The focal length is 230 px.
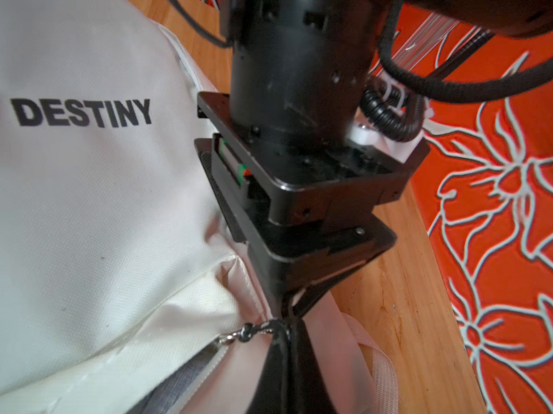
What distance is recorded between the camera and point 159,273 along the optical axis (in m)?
0.14

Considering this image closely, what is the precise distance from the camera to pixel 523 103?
0.32 metres

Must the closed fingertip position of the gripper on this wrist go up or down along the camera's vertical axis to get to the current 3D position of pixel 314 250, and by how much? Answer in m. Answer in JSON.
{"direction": "up", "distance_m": 0.034}

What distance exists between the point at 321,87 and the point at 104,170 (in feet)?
0.45

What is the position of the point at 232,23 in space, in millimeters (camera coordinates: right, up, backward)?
(-14, 57, -77)

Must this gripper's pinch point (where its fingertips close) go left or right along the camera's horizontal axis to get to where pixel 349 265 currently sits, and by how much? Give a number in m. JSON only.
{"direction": "right", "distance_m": 0.024}

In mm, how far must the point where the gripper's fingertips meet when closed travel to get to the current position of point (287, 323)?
9

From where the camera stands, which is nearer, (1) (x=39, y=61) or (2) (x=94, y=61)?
(1) (x=39, y=61)

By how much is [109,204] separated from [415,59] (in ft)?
1.97

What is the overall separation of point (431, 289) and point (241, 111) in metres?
0.39

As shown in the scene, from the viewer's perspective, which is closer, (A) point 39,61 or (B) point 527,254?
(A) point 39,61

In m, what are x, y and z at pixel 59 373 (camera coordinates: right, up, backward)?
(-0.090, -0.065, -0.104)

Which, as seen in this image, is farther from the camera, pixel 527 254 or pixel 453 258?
pixel 453 258

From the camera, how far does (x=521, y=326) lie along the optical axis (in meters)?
0.30

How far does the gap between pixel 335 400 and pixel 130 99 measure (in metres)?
0.27

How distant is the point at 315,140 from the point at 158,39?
203 mm

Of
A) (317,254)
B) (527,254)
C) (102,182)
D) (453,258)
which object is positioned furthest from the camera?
(453,258)

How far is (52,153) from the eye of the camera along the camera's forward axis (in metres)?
0.14

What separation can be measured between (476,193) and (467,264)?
0.11 m

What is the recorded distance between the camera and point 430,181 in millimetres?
432

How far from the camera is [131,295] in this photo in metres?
0.13

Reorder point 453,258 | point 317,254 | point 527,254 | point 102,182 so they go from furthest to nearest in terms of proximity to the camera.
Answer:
1. point 453,258
2. point 527,254
3. point 102,182
4. point 317,254

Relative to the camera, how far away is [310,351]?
7.5cm

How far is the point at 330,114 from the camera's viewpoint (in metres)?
0.09

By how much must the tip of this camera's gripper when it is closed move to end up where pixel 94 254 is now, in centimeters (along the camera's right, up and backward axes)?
(-9.9, 2.5, -3.2)

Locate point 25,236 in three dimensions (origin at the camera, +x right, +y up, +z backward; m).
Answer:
(-0.115, -0.013, -0.115)

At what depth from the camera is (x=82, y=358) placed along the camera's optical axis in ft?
0.36
